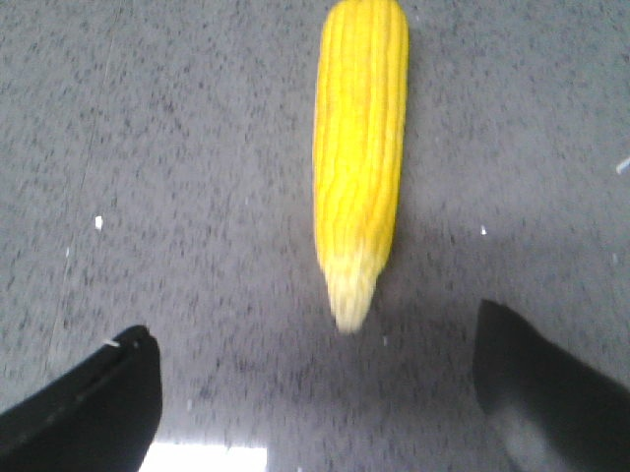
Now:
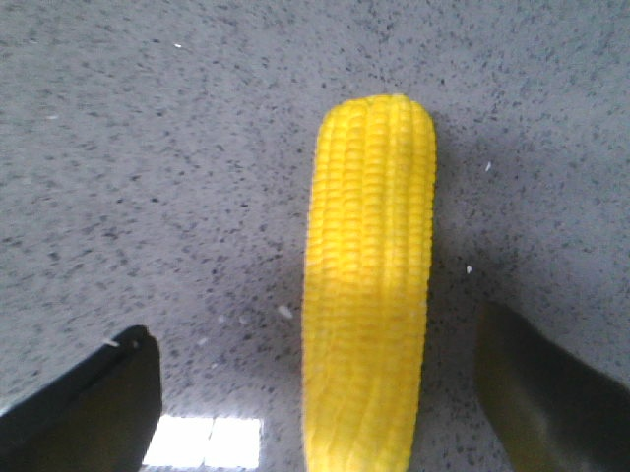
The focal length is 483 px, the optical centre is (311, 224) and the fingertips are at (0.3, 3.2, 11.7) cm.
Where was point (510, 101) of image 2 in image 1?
[466, 21]
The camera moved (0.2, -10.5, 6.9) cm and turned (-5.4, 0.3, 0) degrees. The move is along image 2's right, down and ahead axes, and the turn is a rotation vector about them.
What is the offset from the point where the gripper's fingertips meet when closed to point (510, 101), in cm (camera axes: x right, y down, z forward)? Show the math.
Match in image 1: (466, 21)
Lens distortion: small
Without the rotation = (466, 21) rotated by (5.4, -0.3, 0) degrees = (470, -35)
Shift in y = -35 - 101 = -136 px
Pixels from centre = -35 - 224 = -259 px
Depth = (focal length · move down - pixels from centre · move ahead) / shift = (483 · (-10.5) - (-259) · 6.9) / (-136) = (-5071.5 - (-1787.1)) / (-136) = -3284.4 / (-136) = 24.2 cm
Right of the camera = (x - centre x) · depth / focal length = (510 - 311) · 24.2 / 483 = 10.0 cm
Down from the camera = (y - centre y) · depth / focal length = (101 - 224) · 24.2 / 483 = -6.2 cm
Offset = (right, down, depth) - fingertips = (10.0, -6.2, 24.2) - (0.3, 3.2, 11.7) = (9.7, -9.4, 12.5) cm
Is that point where the fingertips would close? no
